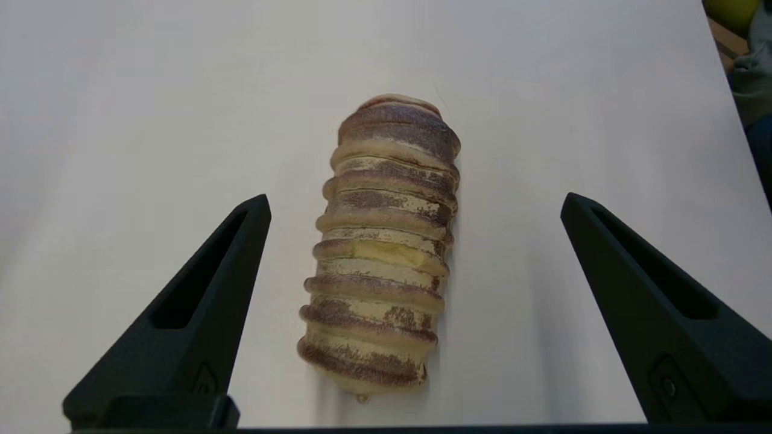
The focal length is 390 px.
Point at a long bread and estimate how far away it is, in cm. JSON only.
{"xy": [380, 252], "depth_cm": 16.7}
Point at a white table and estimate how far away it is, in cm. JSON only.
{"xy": [120, 120], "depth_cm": 24.5}
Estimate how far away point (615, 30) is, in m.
0.271
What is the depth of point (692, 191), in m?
0.226
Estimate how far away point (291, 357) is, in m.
0.194
